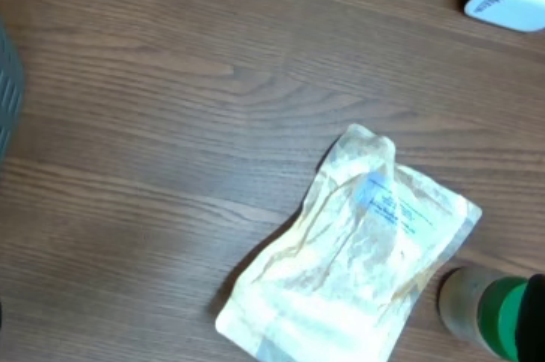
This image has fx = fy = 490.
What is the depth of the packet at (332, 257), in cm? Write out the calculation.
Actual span ≈ 12.3 cm
Edges: (291, 227), (409, 312)
Span in pixels = √((409 - 291)² + (312 - 227)²) = 145 px
Depth = focal length × actual span / span in pixels = 490 × 12.3 / 145 = 41.6 cm
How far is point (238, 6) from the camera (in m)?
0.466
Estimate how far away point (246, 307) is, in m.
0.401
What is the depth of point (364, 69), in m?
0.475
